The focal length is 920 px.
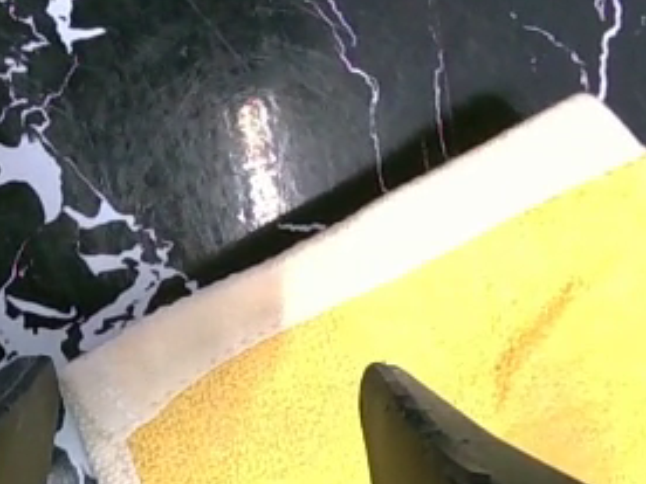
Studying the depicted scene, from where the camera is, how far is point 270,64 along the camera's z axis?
0.165 metres

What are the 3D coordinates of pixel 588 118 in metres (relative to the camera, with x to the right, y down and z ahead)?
(0.053, -0.025, 0.192)

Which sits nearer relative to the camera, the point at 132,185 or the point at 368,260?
the point at 132,185

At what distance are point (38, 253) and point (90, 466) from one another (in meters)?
0.039

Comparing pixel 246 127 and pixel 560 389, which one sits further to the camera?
pixel 560 389

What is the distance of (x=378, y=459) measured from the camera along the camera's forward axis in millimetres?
139

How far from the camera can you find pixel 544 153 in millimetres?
188

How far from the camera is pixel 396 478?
12.6 centimetres

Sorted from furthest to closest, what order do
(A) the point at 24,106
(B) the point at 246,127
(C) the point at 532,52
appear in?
1. (C) the point at 532,52
2. (B) the point at 246,127
3. (A) the point at 24,106

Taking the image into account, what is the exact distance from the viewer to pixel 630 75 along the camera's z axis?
0.722 feet

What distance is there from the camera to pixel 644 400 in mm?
223

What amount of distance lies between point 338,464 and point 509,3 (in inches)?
3.97

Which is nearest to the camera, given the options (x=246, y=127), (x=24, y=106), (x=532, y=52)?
(x=24, y=106)

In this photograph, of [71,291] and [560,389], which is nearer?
[71,291]

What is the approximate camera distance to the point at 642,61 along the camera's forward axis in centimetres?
22.1

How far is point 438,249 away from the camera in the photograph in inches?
7.12

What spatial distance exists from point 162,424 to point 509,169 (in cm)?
8.4

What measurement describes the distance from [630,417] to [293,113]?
0.373 feet

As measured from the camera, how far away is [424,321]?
18.4 cm

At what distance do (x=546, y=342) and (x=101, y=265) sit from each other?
10.0 cm

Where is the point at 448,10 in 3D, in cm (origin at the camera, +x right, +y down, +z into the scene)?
(2.4, -4.6, 18.7)

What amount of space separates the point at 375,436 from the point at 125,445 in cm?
4.4

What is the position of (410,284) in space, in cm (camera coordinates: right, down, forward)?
(1.6, 0.8, 18.0)
